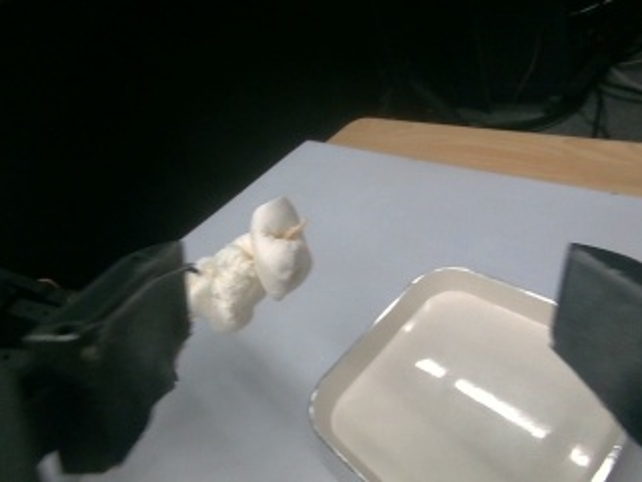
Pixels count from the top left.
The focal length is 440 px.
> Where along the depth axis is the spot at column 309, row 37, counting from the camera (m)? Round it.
Roughly 1.26 m.
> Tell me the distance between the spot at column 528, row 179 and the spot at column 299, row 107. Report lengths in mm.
I get 1001 mm.
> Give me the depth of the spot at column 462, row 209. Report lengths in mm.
384 mm or so.
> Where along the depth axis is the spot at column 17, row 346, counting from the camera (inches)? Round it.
8 in or so.
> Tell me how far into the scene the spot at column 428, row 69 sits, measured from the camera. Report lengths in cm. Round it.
146 cm from the camera.
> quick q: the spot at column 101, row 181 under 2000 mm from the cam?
Yep.
